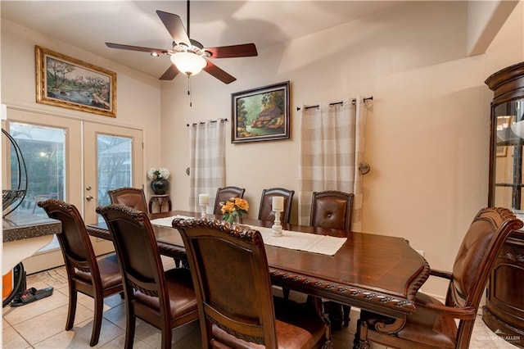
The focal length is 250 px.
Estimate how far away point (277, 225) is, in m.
2.088
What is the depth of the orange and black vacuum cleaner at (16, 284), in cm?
197.3
